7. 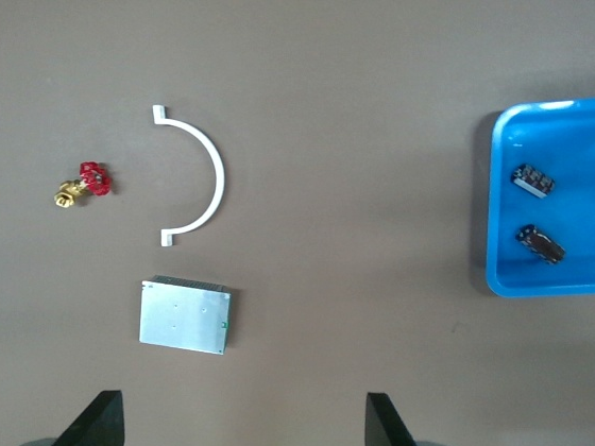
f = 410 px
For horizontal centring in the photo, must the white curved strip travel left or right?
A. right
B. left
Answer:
A.
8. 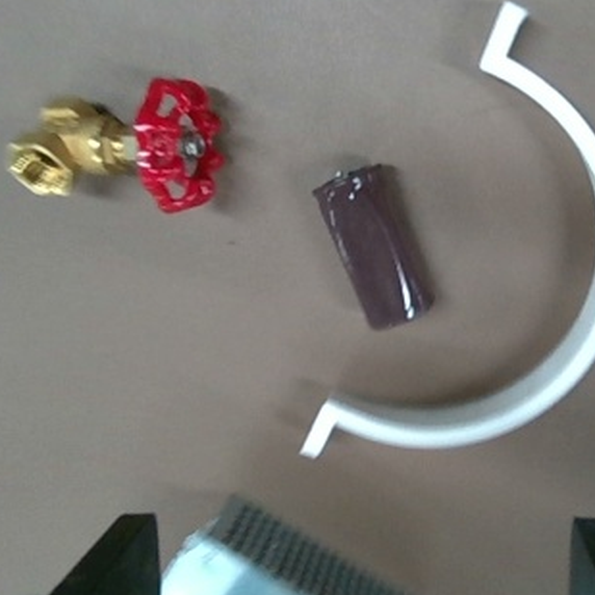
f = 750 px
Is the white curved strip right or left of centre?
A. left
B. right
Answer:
B.
